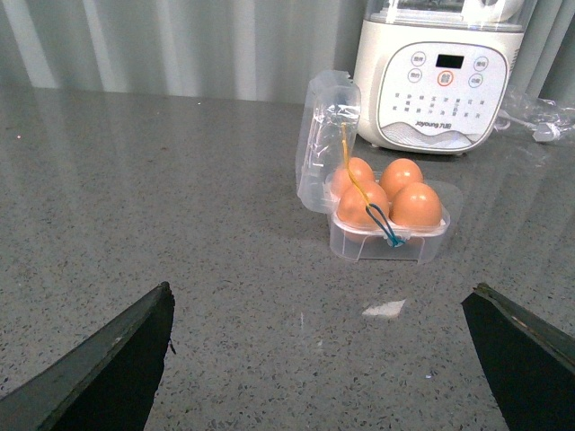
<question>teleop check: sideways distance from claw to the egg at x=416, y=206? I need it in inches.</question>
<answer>Seen from the wrist camera, the egg at x=416, y=206 is offset from the fingertips by 3.7 in right.</answer>
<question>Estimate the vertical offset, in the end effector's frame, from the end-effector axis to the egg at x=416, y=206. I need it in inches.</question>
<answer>The up/down offset of the egg at x=416, y=206 from the tool axis, in the gripper's frame, is 2.5 in down.</answer>
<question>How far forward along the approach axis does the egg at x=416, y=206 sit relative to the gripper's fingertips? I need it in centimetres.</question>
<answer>The gripper's remaining advance to be level with the egg at x=416, y=206 is 17.6 cm.</answer>
